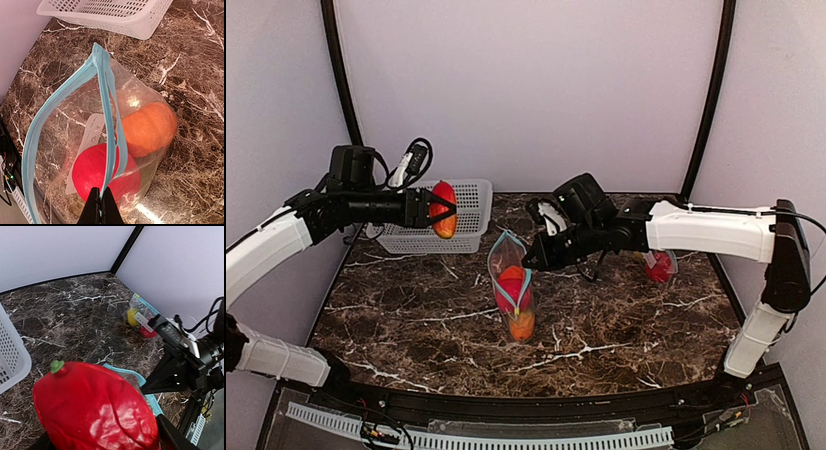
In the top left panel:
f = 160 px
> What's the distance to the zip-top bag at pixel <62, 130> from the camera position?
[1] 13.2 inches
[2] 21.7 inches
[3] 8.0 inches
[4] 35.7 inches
[1] 13.2 inches
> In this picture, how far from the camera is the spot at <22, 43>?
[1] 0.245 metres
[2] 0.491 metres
[2] 0.491 metres
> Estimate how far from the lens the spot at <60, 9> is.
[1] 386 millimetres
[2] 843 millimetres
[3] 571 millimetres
[1] 386 millimetres
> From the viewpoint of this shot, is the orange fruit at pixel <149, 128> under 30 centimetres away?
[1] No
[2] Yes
[2] Yes
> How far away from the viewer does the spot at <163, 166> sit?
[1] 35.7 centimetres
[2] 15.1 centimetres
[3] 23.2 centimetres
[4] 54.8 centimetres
[3] 23.2 centimetres
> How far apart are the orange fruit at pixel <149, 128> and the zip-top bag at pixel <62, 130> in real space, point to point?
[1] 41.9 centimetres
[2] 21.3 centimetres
[2] 21.3 centimetres
